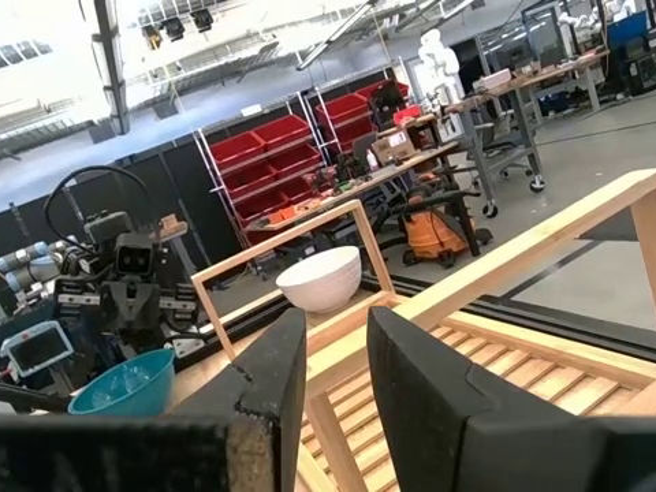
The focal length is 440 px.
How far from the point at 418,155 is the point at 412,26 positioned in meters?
2.383

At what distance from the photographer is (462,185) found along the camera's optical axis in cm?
411.3

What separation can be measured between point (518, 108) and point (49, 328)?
388.3 centimetres

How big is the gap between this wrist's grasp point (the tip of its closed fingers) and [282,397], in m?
0.048

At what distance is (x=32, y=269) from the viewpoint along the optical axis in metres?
2.366

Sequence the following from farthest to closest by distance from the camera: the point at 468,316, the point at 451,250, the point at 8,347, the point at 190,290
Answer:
the point at 451,250 → the point at 8,347 → the point at 190,290 → the point at 468,316

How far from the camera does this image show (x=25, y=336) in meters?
2.281

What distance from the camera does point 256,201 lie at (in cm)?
446.2

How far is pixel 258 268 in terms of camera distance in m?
4.775

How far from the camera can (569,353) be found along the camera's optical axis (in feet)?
1.270

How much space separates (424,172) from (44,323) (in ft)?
8.941

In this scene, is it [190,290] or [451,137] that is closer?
[190,290]

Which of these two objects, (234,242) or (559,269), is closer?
(559,269)

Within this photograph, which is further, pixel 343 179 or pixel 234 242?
pixel 234 242

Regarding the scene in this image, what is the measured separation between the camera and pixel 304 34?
4.758 m

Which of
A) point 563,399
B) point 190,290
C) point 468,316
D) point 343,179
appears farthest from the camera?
point 343,179

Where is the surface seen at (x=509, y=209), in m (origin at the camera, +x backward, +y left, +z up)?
(-3.683, -1.450, 0.293)

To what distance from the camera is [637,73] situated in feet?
18.652

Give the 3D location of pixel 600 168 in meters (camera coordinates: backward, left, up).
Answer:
(-3.774, -2.217, 0.632)

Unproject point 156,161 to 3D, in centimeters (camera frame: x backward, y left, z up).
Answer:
(-423.2, 170.2, 83.2)

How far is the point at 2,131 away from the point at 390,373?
16.701 feet

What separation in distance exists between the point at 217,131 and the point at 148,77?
87.6 cm

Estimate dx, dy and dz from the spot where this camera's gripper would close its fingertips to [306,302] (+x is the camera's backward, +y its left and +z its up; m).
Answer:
(-0.597, 0.037, -0.072)

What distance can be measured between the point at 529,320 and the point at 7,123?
489.0 cm

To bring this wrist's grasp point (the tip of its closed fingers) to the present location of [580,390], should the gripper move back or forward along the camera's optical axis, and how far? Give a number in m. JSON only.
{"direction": "forward", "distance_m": 0.249}

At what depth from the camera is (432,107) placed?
11.681 feet

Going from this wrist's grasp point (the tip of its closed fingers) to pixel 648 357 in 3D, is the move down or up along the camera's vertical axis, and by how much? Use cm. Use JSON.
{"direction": "down", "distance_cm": 6.5}
